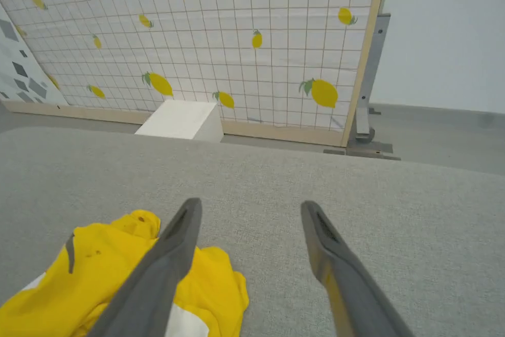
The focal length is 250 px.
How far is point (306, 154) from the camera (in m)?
0.39
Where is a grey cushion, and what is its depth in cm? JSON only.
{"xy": [457, 233], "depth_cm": 26.9}
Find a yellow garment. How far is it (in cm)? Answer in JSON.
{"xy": [31, 333], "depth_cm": 14.9}
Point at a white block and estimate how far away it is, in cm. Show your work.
Location: (184, 119)
Opposite edges: (150, 116), (220, 122)
Span in pixels = √((220 − 150)² + (122 − 116)²) = 70 px
True span ≈ 25.5 cm
Distance = focal length × true span / span in pixels = 250 × 25.5 / 70 = 91.1 cm
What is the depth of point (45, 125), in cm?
122.2
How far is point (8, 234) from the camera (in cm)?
32.5
